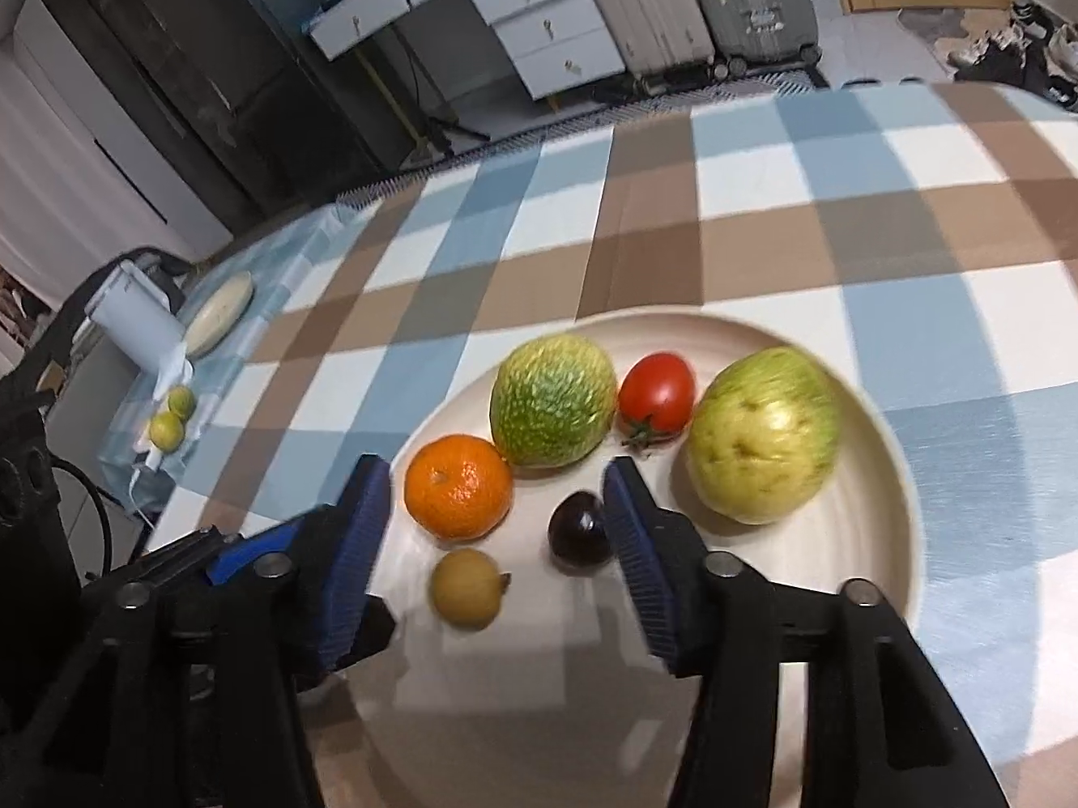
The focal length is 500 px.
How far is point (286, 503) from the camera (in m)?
0.271
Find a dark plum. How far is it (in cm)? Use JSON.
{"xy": [581, 527], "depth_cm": 15.3}
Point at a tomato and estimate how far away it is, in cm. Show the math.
Pixel: (658, 393)
Edges: (646, 356), (667, 438)
Span in pixels = √((667 - 646)² + (438 - 356)²) = 85 px
Physical span ≈ 3.1 cm
Depth = focal length × physical span / span in pixels = 500 × 3.1 / 85 = 18.2 cm
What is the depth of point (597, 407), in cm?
17.1
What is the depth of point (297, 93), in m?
1.712
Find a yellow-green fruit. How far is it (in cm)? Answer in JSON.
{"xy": [765, 436], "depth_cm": 11.6}
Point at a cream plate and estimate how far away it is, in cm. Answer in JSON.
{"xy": [887, 436], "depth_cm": 11.0}
